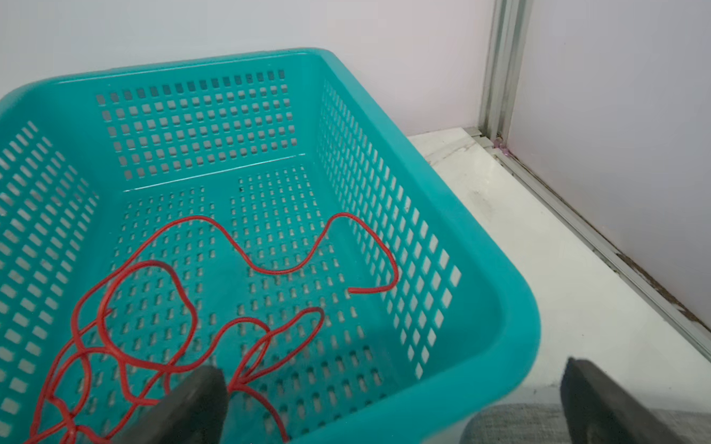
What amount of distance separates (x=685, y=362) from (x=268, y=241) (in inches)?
11.96

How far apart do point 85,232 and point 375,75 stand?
0.307 metres

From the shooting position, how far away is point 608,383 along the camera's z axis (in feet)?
0.262

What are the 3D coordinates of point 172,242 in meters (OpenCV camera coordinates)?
(-0.149, 0.013, 0.318)

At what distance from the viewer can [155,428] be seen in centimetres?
8.1

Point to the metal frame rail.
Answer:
(658, 297)

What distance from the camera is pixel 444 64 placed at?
1.380ft

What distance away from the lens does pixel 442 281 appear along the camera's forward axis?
0.583 feet

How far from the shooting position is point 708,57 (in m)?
0.226

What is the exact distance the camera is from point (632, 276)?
0.294 meters

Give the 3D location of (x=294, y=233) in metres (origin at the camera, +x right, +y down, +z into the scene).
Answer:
(-0.050, 0.007, 0.320)

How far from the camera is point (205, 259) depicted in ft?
0.995

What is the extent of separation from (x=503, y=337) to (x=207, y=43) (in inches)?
13.99

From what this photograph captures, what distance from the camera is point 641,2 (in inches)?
10.19

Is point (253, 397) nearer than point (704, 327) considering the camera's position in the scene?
Yes

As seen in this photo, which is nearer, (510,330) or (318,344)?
(510,330)

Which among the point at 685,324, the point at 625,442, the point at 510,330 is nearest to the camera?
the point at 625,442

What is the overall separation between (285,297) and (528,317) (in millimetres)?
181
